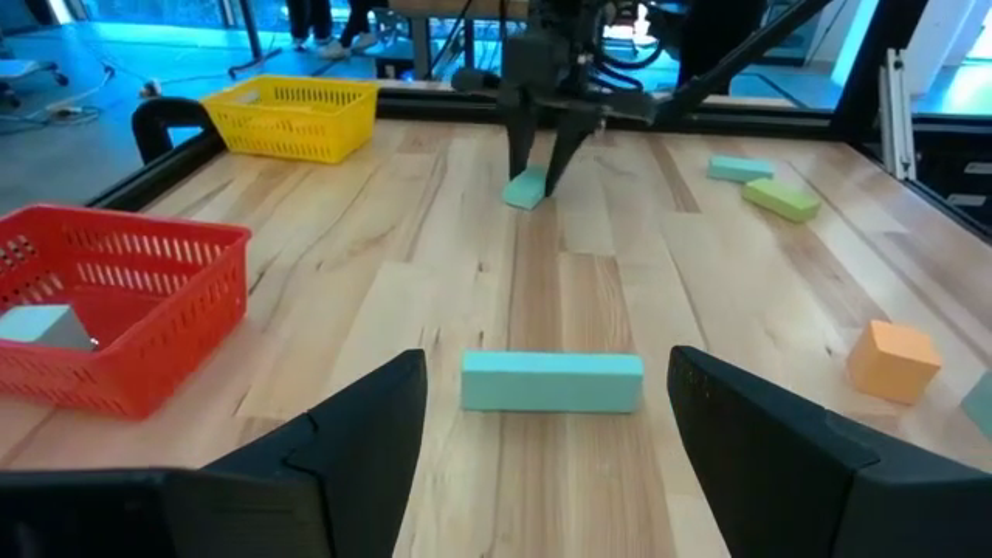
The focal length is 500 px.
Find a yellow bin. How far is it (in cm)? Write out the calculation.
Position in the image: (284, 117)
Opposite edges: (209, 111), (372, 124)
Size in pixels = √((372 − 209)² + (124 − 111)²) = 164 px
True size ≈ 16.2 cm
Distance from the camera = focal length × true size ÷ size in pixels = 500 × 16.2 ÷ 164 = 49.4 cm
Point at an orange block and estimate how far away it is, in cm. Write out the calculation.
Position in the image: (893, 358)
Opposite edges: (882, 396), (905, 327)
Size in pixels = √((905 − 882)² + (396 − 327)²) = 73 px
True size ≈ 4.1 cm
Distance from the camera = focal length × true size ÷ size in pixels = 500 × 4.1 ÷ 73 = 28.1 cm
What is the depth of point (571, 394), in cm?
25.6
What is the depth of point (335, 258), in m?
0.378
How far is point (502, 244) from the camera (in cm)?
40.2
